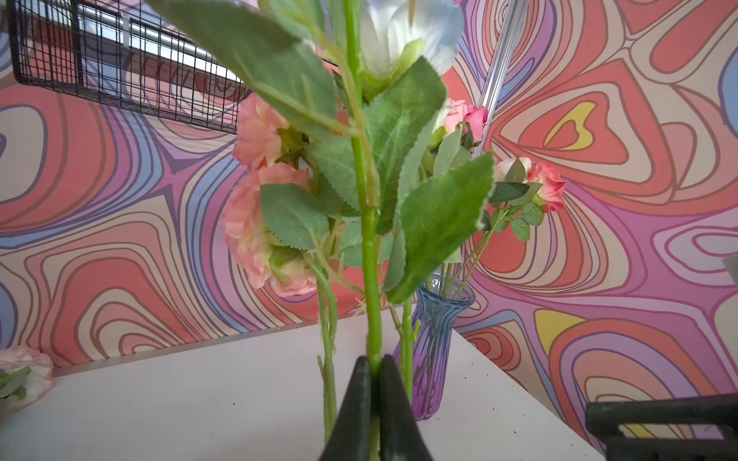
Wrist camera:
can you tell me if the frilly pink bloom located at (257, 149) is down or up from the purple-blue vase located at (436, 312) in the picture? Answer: up
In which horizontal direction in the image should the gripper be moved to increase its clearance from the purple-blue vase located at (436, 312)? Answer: left
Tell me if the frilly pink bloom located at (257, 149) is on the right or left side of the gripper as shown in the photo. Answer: left
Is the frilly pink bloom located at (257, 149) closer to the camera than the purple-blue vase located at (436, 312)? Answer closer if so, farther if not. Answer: closer
